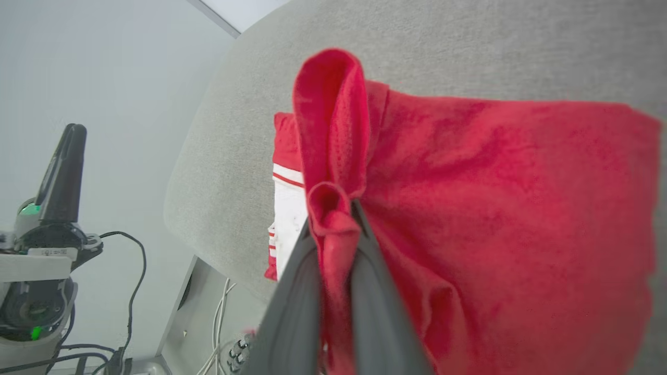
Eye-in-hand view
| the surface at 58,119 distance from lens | 0.675m. |
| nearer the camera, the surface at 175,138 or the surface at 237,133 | The surface at 237,133. |
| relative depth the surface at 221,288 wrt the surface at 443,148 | 0.819m. |
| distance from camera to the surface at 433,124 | 0.151m. |
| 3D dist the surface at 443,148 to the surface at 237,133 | 0.326m. |
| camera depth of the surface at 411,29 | 0.240m. |
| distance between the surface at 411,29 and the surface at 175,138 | 0.893m. |
